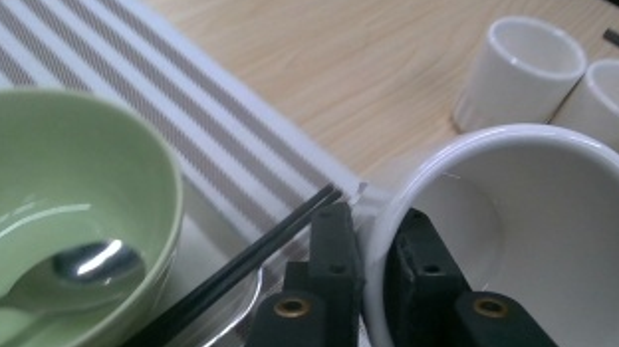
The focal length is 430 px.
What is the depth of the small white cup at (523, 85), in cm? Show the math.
Physical size ~ 5.6 cm
Opposite edges: (474, 63), (559, 102)
Apparent size = sqrt((559 - 474)**2 + (102 - 63)**2) = 94 px
Distance = focal length * physical size / apparent size = 430 * 5.6 / 94 = 25.6 cm
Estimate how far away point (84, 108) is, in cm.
18.1
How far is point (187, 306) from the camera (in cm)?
18.0
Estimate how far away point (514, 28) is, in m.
0.282
